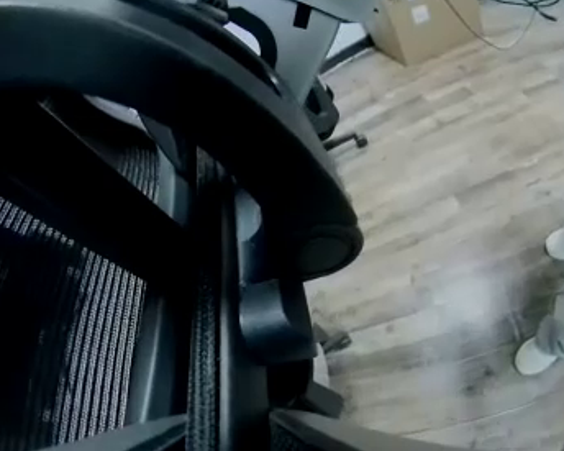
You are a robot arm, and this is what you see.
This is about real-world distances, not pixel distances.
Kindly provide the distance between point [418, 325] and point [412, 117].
112.3 cm
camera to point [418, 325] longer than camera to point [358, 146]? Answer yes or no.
No
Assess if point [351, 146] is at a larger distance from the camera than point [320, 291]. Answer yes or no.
Yes
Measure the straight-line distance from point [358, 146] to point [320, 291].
85.9 cm
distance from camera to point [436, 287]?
86.7 cm
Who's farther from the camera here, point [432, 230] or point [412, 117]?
Point [412, 117]
